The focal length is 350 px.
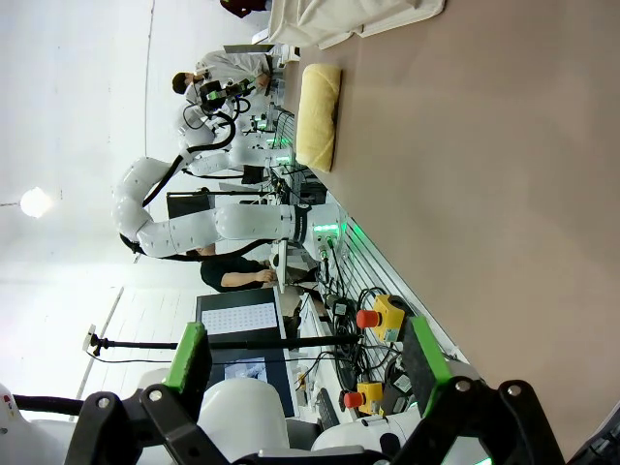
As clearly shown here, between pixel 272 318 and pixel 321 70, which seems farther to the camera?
pixel 272 318

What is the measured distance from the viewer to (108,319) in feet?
13.086

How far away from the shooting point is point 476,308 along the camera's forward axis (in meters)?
0.289

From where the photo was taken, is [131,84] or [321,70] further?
[131,84]

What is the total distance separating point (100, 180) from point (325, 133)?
18.419 feet

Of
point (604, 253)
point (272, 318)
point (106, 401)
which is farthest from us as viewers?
point (272, 318)

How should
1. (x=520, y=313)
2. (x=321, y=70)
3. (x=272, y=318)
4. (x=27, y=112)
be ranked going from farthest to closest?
(x=27, y=112) > (x=272, y=318) > (x=321, y=70) > (x=520, y=313)

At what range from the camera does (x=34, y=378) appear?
9.494ft

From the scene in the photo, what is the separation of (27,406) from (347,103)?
2.324ft

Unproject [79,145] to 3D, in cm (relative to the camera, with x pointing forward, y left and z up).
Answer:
(473.7, 376.2, 152.5)

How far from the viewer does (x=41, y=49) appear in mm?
3930

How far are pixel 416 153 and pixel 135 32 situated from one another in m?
5.926

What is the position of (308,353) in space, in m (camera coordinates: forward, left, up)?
(1.298, 0.008, -0.434)

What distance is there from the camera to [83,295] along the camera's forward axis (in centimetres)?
418.0

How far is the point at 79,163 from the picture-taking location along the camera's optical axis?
482.4cm

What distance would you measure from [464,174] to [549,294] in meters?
0.145

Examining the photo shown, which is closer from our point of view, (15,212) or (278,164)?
(278,164)

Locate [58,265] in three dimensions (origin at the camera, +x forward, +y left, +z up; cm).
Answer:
(451.9, 395.2, -41.6)

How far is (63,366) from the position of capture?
10.343 feet

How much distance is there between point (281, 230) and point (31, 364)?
158.84 inches

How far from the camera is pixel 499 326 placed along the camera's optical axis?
25.7 cm

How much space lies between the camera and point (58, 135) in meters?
4.545

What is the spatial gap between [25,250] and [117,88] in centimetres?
318.5
